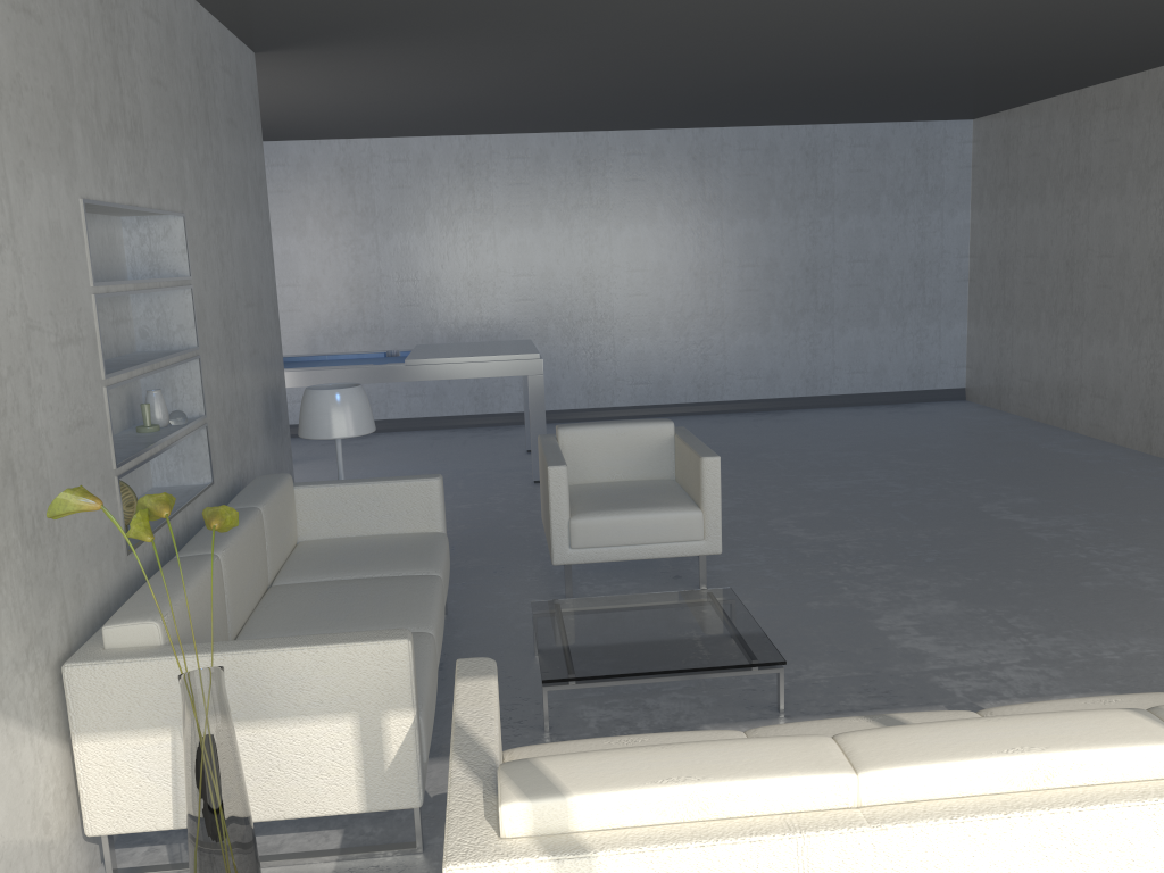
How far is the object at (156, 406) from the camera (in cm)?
350.4
